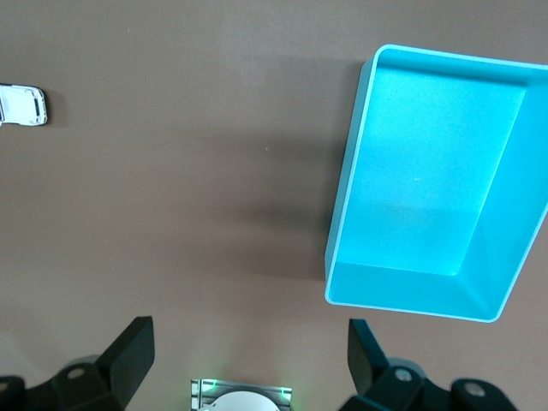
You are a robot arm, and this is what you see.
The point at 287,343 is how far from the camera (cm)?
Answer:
60.1 cm.
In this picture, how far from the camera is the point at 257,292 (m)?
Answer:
0.564 m.
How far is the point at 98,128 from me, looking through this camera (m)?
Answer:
0.473 m.
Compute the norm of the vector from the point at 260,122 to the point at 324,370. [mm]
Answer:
468 mm.
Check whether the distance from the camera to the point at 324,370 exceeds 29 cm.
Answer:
Yes.
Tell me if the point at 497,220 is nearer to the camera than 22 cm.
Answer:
No.
